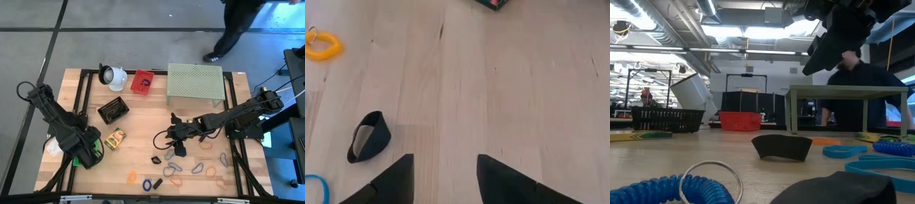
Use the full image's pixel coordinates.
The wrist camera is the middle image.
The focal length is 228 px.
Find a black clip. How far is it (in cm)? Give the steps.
Location: (369, 137)
Edge pixels: (352, 163), (384, 119)
Apparent size = √((384 - 352)² + (163 - 119)²) = 54 px
Real size ≈ 5.1 cm
Distance = focal length · real size / apparent size = 228 · 5.1 / 54 = 21.5 cm
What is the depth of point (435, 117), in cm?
23.8
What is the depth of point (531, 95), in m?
0.23
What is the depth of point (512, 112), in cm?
23.0
